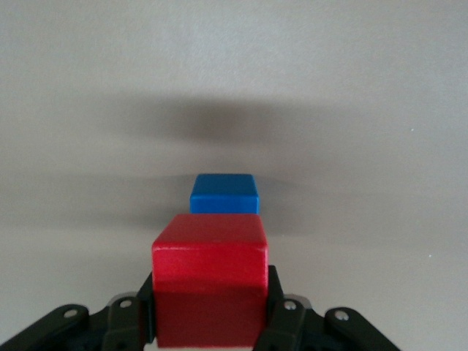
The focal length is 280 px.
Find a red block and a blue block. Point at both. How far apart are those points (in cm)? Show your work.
Red block: at (210, 257), depth ≈ 12.5 cm
Blue block: at (216, 193), depth ≈ 21.0 cm
Difference in the image plane ≈ 2.4 cm
Depth difference = 21.0 - 12.5 = 8.5 cm
Total distance = sqrt(difference in the image plane^2 + depth difference^2) = sqrt(2.4^2 + 8.5^2) = 8.8 cm
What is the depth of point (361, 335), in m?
0.096
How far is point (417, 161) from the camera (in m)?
0.248
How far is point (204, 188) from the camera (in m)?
0.218
